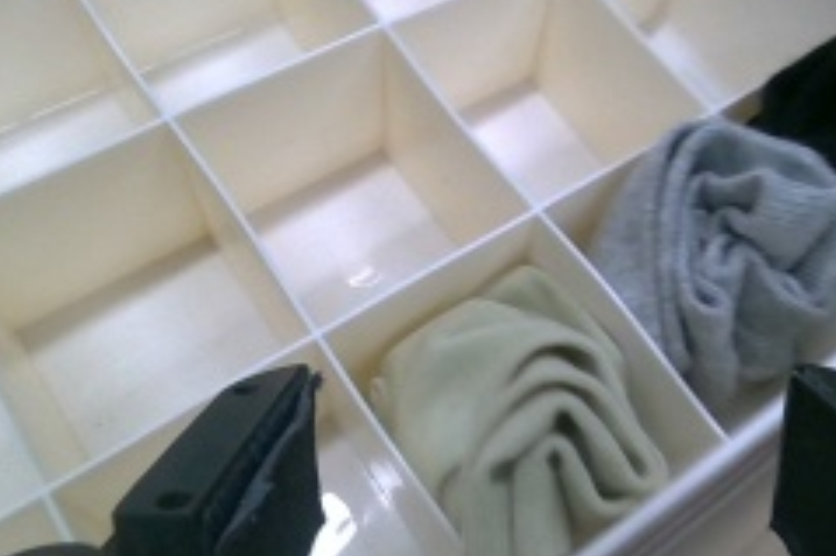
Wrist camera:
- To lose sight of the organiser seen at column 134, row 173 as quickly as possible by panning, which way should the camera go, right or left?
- Right.
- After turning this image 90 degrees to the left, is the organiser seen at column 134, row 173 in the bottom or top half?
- Bottom.
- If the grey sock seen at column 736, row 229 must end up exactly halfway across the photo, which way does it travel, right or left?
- Left.
